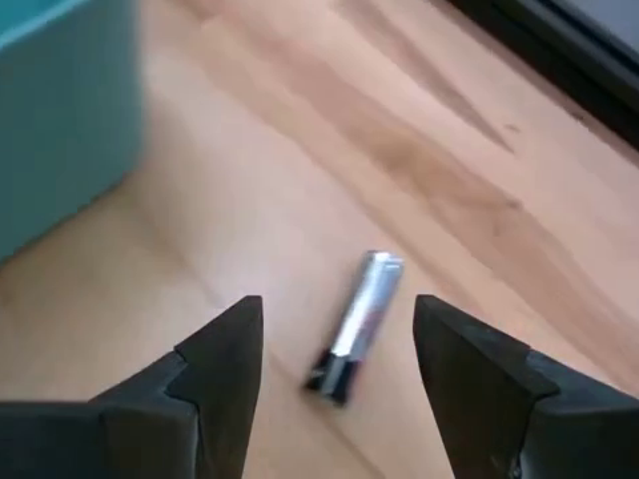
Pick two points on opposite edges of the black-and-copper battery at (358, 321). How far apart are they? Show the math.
True size ≈ 5.2 cm
Edges: (324, 395), (390, 254)
Apparent size = √((390 - 324)² + (395 - 254)²) = 156 px
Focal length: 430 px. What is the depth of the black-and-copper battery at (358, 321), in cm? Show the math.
Depth = focal length × true size / apparent size = 430 × 5.2 / 156 = 14.3 cm
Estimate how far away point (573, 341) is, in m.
0.147
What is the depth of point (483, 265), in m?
0.154
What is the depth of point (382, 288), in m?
0.145
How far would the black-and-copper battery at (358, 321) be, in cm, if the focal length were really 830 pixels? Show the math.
Depth = focal length × true size / apparent size = 830 × 5.2 / 156 = 27.7 cm
